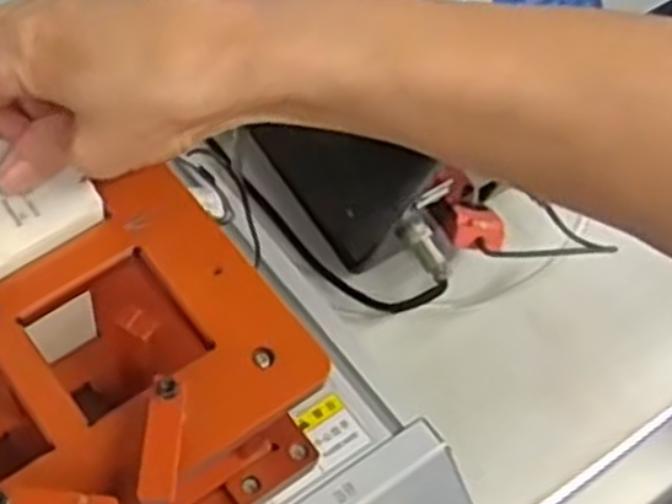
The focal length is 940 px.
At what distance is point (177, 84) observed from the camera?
0.298 metres

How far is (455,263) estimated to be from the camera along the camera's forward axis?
0.680m

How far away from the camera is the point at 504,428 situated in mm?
696

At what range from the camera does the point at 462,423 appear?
2.308 feet

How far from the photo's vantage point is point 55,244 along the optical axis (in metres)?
0.349

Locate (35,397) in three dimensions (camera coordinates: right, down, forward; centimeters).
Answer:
(-10.6, 5.1, 31.7)

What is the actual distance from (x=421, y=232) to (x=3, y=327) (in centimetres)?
38.3

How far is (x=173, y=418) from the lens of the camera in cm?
30.2

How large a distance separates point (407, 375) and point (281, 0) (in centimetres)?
43.1

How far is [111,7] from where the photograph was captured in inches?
12.09

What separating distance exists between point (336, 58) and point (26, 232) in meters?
0.135

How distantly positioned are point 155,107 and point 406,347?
426mm

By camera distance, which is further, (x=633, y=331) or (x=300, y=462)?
(x=633, y=331)

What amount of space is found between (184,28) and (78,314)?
16.5cm

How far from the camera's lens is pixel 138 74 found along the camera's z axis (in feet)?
0.973

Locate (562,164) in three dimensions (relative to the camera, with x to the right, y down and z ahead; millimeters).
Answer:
(68, -26, 312)

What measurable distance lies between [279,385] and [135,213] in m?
0.088

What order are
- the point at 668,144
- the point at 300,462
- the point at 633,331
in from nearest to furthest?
the point at 668,144 → the point at 300,462 → the point at 633,331

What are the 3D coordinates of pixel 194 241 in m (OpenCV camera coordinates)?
(-0.055, -0.004, 0.361)

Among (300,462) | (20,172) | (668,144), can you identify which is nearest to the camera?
(668,144)

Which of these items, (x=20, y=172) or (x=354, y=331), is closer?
(x=20, y=172)

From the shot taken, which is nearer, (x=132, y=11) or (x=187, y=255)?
(x=132, y=11)

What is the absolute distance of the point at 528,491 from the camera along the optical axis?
2.263 ft
